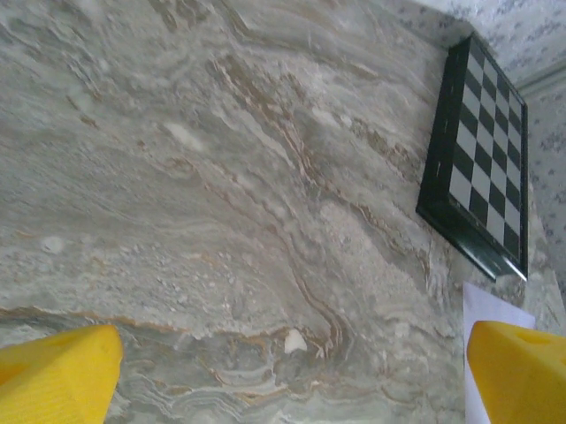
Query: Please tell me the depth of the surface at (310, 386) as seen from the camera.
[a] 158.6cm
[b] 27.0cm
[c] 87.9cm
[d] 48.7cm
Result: [b] 27.0cm
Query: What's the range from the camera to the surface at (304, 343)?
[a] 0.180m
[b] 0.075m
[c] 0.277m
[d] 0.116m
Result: [c] 0.277m
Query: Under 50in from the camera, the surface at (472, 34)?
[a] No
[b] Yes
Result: [b] Yes
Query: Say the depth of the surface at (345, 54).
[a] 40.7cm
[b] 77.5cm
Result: [a] 40.7cm
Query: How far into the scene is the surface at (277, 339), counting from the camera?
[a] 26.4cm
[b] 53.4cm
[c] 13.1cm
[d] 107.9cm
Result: [a] 26.4cm
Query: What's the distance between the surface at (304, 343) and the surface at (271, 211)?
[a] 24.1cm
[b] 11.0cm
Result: [b] 11.0cm
